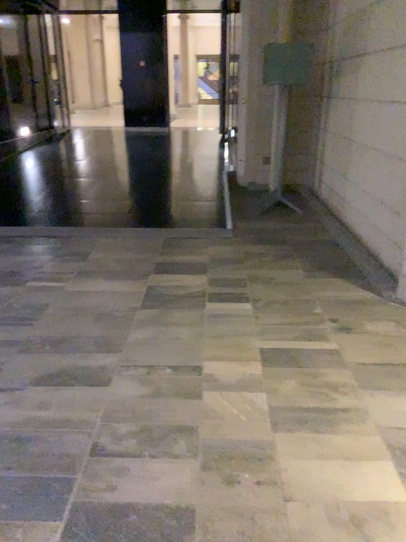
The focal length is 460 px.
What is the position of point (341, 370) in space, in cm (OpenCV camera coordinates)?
(72, 51, 239)

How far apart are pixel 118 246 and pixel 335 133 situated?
8.64ft

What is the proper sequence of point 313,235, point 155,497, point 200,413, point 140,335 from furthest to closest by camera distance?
point 313,235 → point 140,335 → point 200,413 → point 155,497

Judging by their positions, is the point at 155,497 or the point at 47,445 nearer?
the point at 155,497

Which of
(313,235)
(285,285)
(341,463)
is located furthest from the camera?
(313,235)

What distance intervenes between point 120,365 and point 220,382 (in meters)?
0.54

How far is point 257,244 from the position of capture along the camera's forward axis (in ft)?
14.1

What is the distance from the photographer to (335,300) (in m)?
3.16

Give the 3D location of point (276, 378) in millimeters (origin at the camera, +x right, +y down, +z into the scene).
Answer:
(371, 540, 2320)

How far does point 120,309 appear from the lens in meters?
3.04

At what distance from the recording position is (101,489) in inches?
66.4

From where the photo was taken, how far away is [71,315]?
295 cm

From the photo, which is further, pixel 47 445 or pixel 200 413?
pixel 200 413

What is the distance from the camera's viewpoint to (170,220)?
4.94 metres

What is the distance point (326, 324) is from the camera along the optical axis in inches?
112

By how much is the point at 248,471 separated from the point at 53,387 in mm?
1045

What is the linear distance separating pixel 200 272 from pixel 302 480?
210 cm

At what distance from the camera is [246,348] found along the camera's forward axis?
2.60 meters

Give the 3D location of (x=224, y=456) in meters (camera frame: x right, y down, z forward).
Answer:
(0.09, 0.74, 1.84)

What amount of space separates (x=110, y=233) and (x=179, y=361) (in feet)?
8.12

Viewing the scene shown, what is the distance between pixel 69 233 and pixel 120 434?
314 cm

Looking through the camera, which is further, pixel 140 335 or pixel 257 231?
pixel 257 231

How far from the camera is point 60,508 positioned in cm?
161
